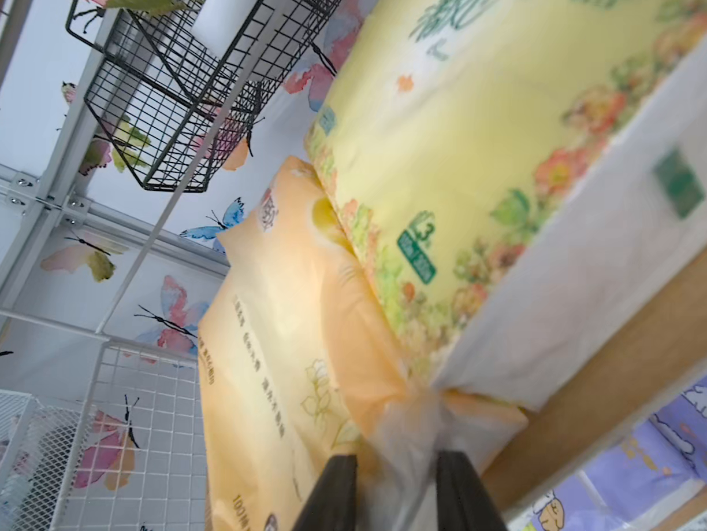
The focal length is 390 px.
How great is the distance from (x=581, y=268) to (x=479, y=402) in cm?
3.6

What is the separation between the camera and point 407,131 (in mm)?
95

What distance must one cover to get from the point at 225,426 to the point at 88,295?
22.74 inches

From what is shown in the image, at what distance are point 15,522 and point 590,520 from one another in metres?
0.436

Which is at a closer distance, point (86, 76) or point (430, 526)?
point (430, 526)

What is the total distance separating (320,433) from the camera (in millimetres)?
102

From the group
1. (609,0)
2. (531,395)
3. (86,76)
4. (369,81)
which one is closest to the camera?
(609,0)

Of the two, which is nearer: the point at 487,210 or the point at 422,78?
the point at 487,210

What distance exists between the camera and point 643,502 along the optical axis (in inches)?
8.34

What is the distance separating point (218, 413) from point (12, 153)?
0.613 m

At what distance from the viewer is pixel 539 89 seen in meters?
0.068

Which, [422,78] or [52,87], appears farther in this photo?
[52,87]

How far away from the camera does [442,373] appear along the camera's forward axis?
0.075 metres

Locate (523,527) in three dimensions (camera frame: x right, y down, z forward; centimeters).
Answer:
(11.7, 16.6, 25.7)

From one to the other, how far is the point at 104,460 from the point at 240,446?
1.716 ft

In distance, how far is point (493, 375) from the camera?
0.263ft

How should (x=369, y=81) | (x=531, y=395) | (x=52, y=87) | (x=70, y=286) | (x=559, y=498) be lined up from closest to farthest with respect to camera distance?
1. (x=531, y=395)
2. (x=369, y=81)
3. (x=559, y=498)
4. (x=52, y=87)
5. (x=70, y=286)

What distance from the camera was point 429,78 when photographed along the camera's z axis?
3.75 inches

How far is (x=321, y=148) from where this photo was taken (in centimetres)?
14.0

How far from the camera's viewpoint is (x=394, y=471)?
0.276 feet

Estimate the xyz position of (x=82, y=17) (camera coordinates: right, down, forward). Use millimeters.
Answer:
(-293, -252, 445)

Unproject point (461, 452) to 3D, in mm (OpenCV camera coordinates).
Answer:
(26, 41, 90)

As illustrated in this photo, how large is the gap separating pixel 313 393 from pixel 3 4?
19.1cm
